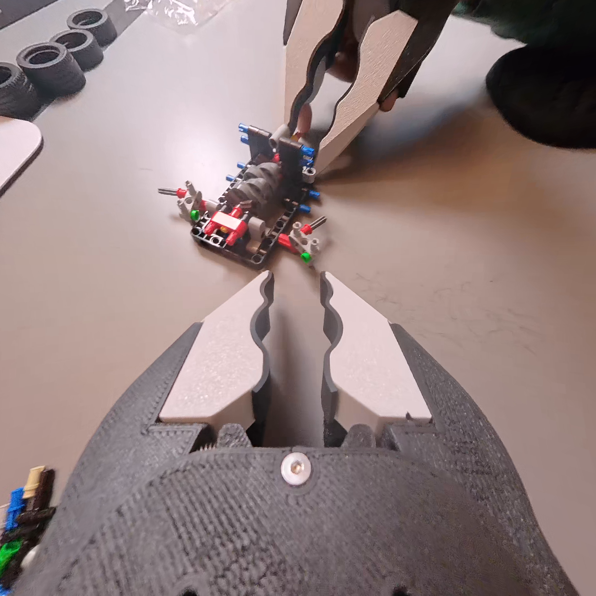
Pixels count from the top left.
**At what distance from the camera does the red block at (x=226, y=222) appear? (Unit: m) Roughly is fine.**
0.16 meters.

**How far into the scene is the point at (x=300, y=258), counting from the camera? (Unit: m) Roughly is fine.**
0.18 meters.

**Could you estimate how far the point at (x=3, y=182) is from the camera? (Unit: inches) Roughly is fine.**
8 inches.

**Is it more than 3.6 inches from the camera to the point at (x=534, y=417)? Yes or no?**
Yes.

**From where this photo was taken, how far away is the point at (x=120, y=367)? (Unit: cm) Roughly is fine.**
15 centimeters.

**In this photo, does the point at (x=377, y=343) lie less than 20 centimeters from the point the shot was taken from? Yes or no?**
Yes.

